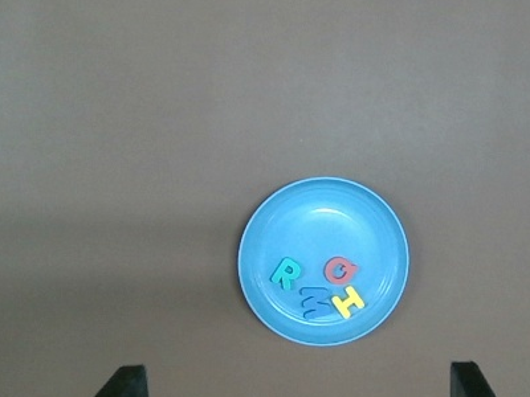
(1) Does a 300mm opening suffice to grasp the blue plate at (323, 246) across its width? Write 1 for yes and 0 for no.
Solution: 1
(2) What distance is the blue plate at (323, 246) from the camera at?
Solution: roughly 0.610m
